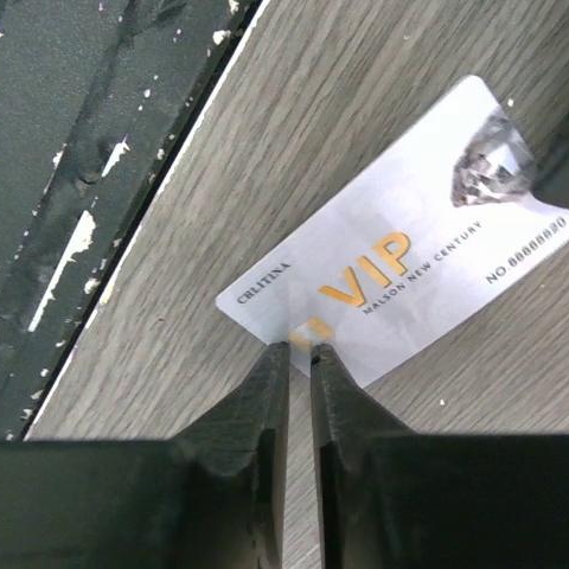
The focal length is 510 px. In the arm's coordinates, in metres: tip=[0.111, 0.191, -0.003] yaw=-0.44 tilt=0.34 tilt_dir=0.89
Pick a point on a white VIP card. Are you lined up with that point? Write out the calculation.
White VIP card: pixel (433, 231)
Where the gripper would land: (299, 351)
Error right in the picture: about 0.034 m
Error up in the picture: about 0.037 m
Picture right, in the arm's axes = (cos(yaw), sin(yaw)) = (cos(-0.44), sin(-0.44)) = (0.905, -0.426)
Picture up, in the arm's axes = (-sin(yaw), cos(yaw)) = (0.426, 0.905)
Move = error right * picture right + error up * picture up = 0.034 * (0.905, -0.426) + 0.037 * (0.426, 0.905) = (0.047, 0.019) m
Target = tip + move = (0.111, 0.191) + (0.047, 0.019) = (0.158, 0.210) m
Length of the move = sqrt(0.047^2 + 0.019^2) = 0.051 m
Lined up (within 0.02 m)? 0.051 >= 0.02, so no
